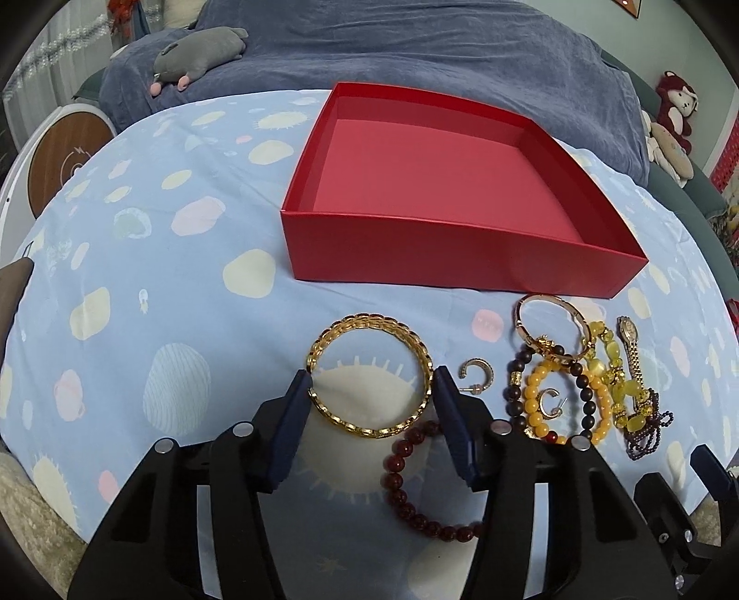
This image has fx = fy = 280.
Compute the depth of pixel <384, 78> in camera coordinates.
A: 15.7 centimeters
B: 65.1 centimeters
C: 31.9 centimeters
B: 65.1 centimeters
Which is further off, pixel <263, 123> or pixel <266, 258>?
A: pixel <263, 123>
B: pixel <266, 258>
A: pixel <263, 123>
Pixel <490, 343> vs pixel <414, 72>, which is nearer the lens?
A: pixel <414, 72>
B: pixel <490, 343>
B: pixel <490, 343>
Which one's further back, pixel <470, 269> or pixel <287, 170>?
A: pixel <287, 170>
B: pixel <470, 269>
A: pixel <287, 170>
So how far is pixel <414, 72> from pixel <266, 258>?
A: 86.1 centimeters
B: 767.0 centimeters
C: 178.5 centimeters
D: 370.0 centimeters
A: 86.1 centimeters
Give the 3D distance separating pixel <263, 123> and pixel <287, 170>.
A: 13.9 centimeters
B: 27.7 centimeters
A: 13.9 centimeters
